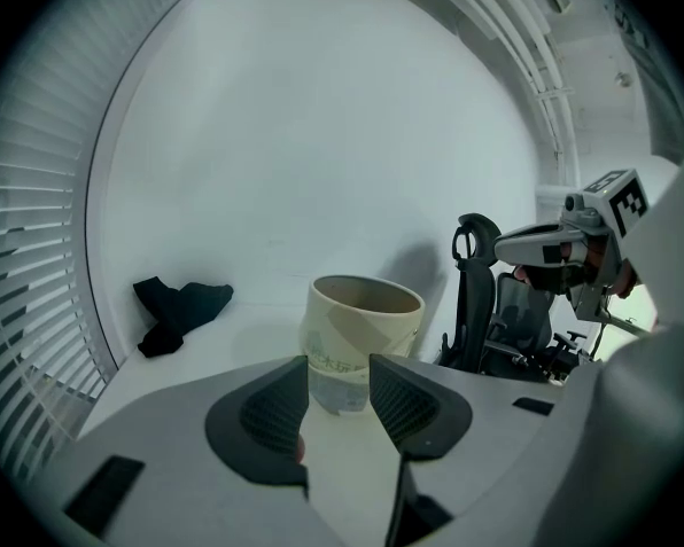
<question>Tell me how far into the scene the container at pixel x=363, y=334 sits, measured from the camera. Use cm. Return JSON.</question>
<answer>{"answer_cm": 18.5}</answer>
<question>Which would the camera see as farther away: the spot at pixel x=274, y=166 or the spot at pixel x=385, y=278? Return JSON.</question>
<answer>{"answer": "spot at pixel x=385, y=278"}</answer>
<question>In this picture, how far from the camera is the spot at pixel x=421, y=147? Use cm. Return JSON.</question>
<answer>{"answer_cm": 58.6}</answer>
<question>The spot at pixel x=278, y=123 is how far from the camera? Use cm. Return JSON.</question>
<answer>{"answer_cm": 39.0}</answer>
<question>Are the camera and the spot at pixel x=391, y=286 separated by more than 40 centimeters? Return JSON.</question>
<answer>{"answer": false}</answer>
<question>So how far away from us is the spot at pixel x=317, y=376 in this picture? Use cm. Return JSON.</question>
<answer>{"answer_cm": 22.0}</answer>
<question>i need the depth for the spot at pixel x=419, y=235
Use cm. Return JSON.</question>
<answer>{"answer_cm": 69.7}</answer>
